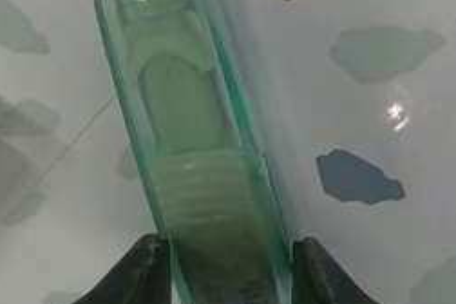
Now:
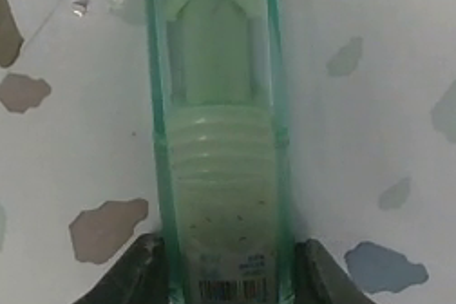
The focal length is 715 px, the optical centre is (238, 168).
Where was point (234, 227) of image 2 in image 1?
moved
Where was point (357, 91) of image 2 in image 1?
out of view
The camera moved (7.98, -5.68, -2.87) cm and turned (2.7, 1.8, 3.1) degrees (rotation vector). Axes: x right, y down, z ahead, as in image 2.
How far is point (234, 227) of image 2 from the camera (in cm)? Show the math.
Match in image 1: it moved, so can't triangulate
Depth by eye ~ 13.7 cm
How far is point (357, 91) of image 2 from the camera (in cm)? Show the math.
Match in image 1: out of view, so can't triangulate
Depth by eye ~ 13.5 cm
